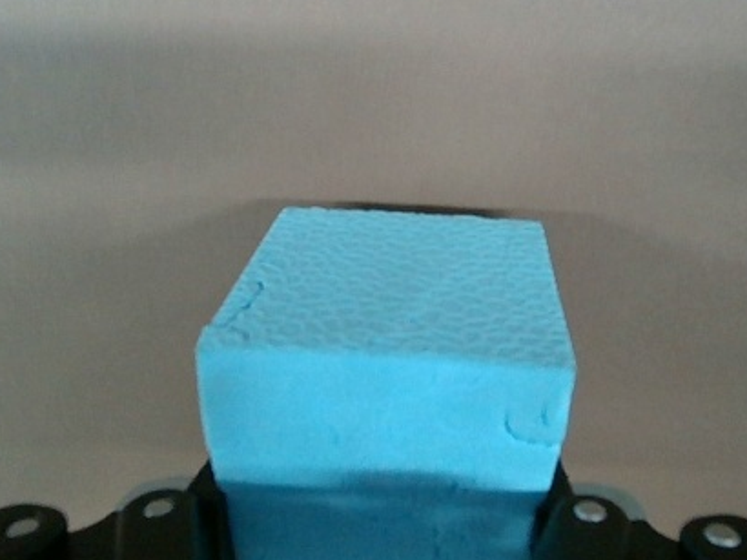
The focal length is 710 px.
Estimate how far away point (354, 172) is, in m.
0.175
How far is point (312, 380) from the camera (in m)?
0.107
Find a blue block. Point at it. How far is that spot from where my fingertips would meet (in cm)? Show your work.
Where the fingertips would meet: at (393, 466), depth ~ 16.4 cm
Blue block: at (385, 356), depth ~ 10.6 cm
Ahead = object depth - fingertip depth = 10.6 - 16.4 = -5.8 cm
Right of the fingertips ~ 0.3 cm
Down from the fingertips ~ -3.9 cm
Distance = sqrt(ahead**2 + right**2 + down**2) = sqrt((-5.8)**2 + 0.3**2 + (-3.9)**2) = 7.0 cm
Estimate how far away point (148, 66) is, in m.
0.168
